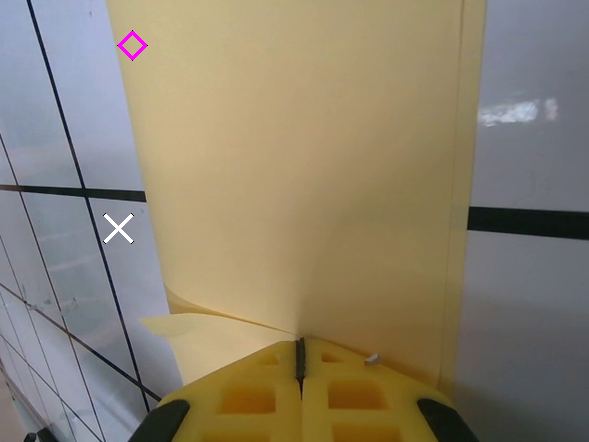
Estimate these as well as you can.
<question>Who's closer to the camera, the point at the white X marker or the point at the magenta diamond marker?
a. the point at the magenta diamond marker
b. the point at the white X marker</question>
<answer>a</answer>
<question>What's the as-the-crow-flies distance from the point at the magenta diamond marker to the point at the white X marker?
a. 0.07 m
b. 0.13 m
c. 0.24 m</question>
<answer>a</answer>
